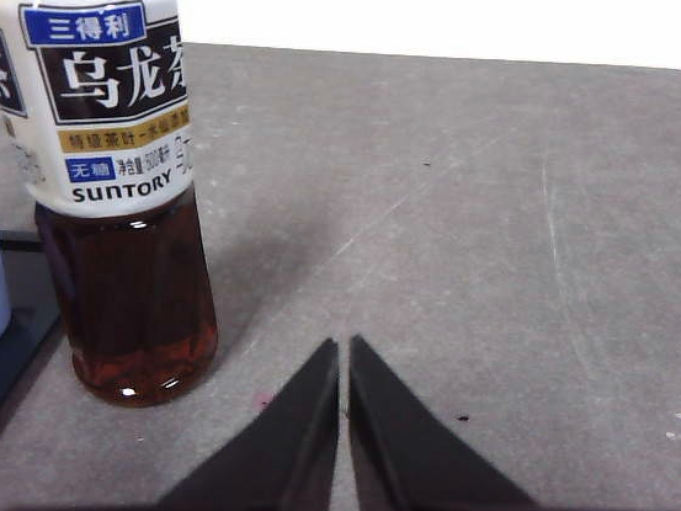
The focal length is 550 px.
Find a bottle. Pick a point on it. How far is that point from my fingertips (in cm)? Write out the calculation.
Where the fingertips would meet: pixel (345, 355), depth: about 12.3 cm
Bottle: pixel (75, 14), depth: about 15.5 cm
Forward = object depth - fingertip depth = 15.5 - 12.3 = 3.2 cm
Right of the fingertips: about -7.5 cm
Down from the fingertips: about -8.8 cm
Total distance = sqrt(forward^2 + right^2 + down^2) = sqrt(3.2^2 + (-7.5)^2 + (-8.8)^2) = 12.0 cm
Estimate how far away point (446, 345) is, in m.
0.286
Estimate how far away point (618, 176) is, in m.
0.449
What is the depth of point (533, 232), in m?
0.377
